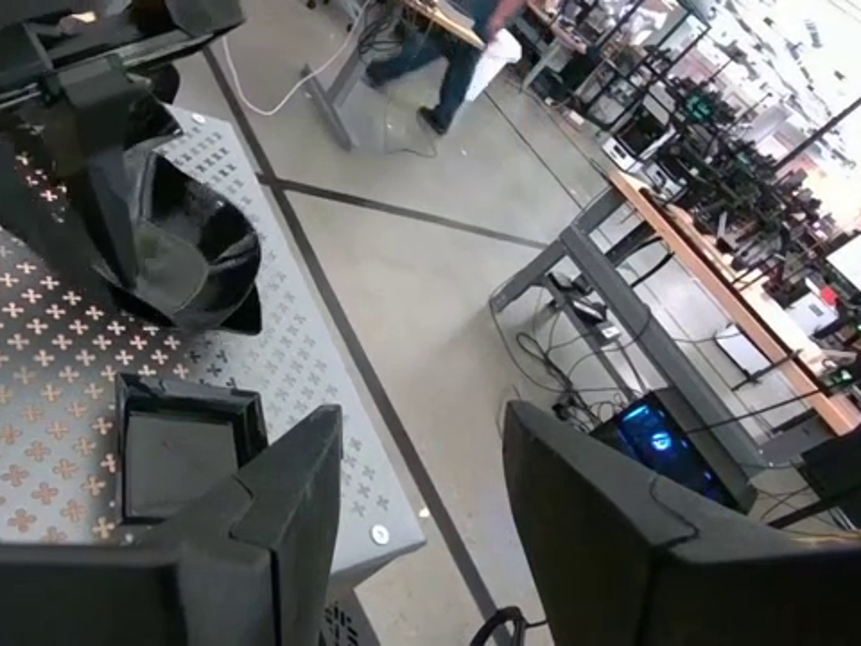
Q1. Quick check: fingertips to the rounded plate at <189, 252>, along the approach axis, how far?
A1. 17.9 cm

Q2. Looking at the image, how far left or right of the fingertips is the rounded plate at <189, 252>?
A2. 9.4 cm to the left

